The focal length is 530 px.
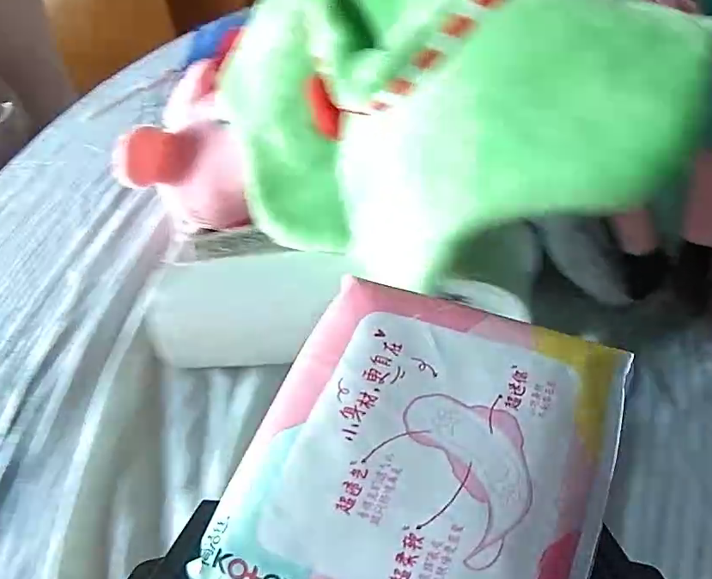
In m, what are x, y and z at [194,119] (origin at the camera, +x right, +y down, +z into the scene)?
(-0.088, -0.095, 0.272)

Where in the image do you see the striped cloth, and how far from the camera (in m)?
[7, 392], 0.243 m

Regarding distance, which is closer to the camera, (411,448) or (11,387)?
(411,448)

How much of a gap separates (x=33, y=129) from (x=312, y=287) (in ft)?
3.96

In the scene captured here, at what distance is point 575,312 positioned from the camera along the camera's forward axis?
222 mm

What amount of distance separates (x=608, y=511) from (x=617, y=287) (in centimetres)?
10.2

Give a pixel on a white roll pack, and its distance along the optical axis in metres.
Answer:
(240, 314), 0.216 metres

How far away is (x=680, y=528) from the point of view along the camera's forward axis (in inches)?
5.87

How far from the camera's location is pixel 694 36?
0.12 m

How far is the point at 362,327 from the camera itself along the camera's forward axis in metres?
0.10

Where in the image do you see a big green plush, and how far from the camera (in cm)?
[479, 107], 14.8 cm

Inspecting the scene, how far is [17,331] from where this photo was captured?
0.28 metres

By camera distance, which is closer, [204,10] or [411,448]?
[411,448]

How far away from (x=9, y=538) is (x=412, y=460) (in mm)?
208

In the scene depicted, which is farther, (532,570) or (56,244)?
(56,244)

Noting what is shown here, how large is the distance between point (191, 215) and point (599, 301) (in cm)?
21.0

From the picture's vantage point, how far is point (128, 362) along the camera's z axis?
240mm

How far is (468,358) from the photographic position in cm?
9.9

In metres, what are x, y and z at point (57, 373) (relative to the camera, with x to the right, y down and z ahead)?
(-0.159, 0.039, 0.246)

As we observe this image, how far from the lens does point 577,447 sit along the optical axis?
0.09 m
